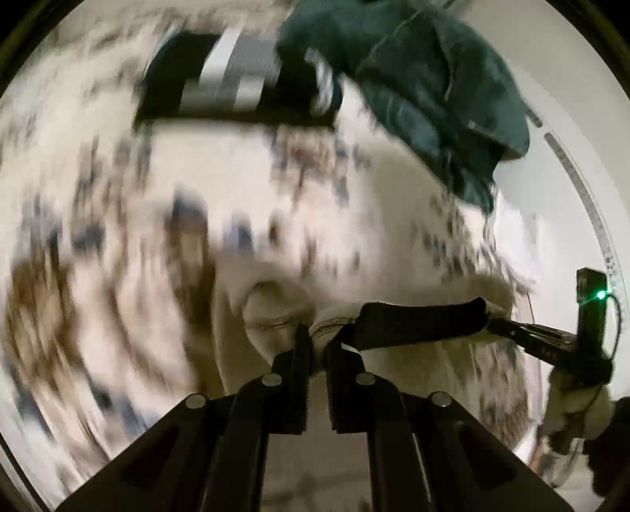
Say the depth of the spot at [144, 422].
about 137 millimetres
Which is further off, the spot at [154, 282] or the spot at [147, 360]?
the spot at [154, 282]
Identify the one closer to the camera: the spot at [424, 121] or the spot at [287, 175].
the spot at [287, 175]
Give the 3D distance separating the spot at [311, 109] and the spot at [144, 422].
about 426 millimetres
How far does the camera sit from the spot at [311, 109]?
about 318 millimetres
